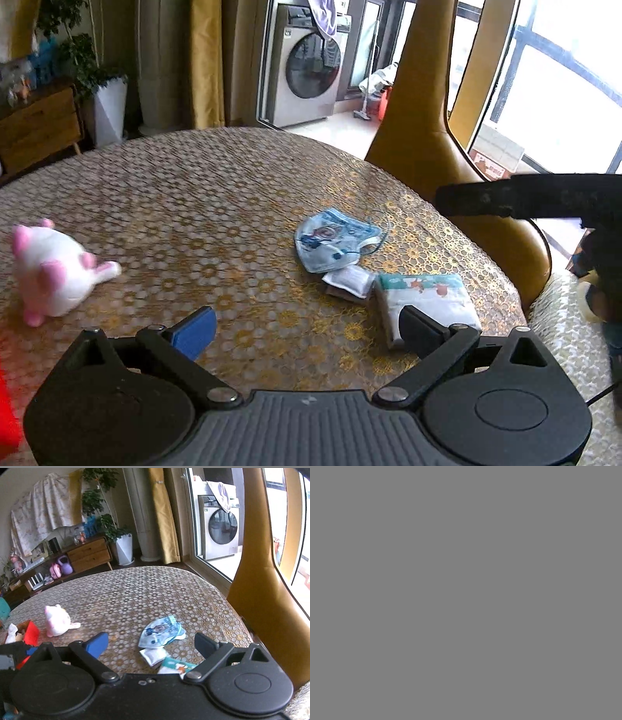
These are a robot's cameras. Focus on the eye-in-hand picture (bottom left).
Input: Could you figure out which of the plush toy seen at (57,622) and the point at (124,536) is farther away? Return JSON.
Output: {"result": "point at (124,536)"}
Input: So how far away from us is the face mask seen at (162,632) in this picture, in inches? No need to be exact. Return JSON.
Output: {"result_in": 13}
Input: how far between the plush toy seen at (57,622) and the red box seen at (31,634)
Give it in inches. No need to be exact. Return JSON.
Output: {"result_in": 7}
